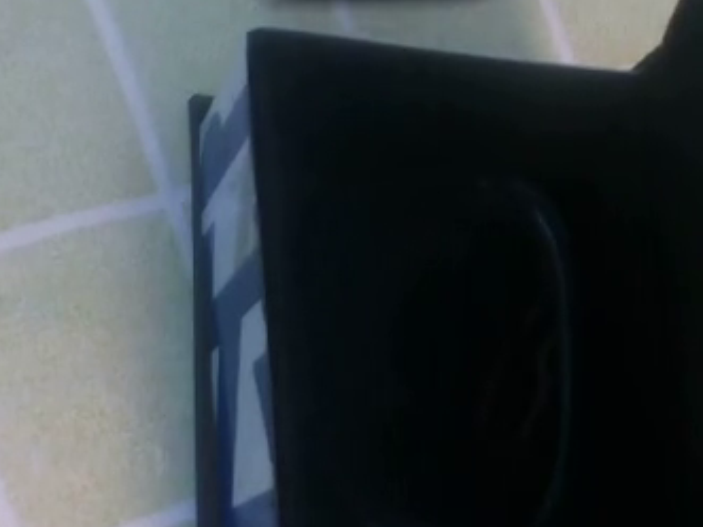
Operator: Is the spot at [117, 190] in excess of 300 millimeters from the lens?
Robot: No
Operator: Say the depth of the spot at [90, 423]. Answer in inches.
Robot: It's 8 inches away.
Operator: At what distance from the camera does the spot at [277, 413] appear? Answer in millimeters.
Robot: Maybe 165 millimeters.
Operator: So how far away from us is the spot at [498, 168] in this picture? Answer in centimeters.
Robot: Its depth is about 20 centimeters.
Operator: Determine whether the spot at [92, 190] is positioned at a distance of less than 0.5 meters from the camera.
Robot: Yes
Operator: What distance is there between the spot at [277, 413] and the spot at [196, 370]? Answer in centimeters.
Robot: 4 centimeters or so.
